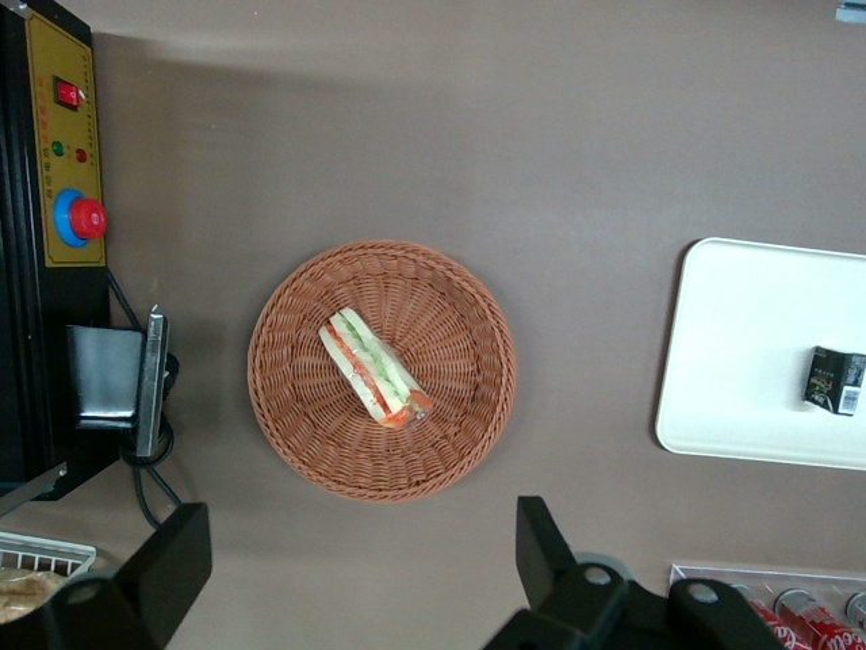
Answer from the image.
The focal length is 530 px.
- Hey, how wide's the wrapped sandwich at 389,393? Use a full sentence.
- The span of the wrapped sandwich at 389,393 from edge to edge is 52 mm.
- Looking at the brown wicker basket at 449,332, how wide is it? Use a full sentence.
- The true width of the brown wicker basket at 449,332 is 292 mm.
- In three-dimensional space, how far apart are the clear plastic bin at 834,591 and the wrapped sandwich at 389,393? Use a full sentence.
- The distance separating the clear plastic bin at 834,591 and the wrapped sandwich at 389,393 is roughly 656 mm.
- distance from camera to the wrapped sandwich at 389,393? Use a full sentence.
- From the lens, the wrapped sandwich at 389,393 is about 514 mm away.
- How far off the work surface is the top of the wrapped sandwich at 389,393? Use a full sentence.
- The top of the wrapped sandwich at 389,393 is 128 mm above the work surface.
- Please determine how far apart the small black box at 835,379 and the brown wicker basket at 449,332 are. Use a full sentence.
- The small black box at 835,379 and the brown wicker basket at 449,332 sit about 452 mm from each other.
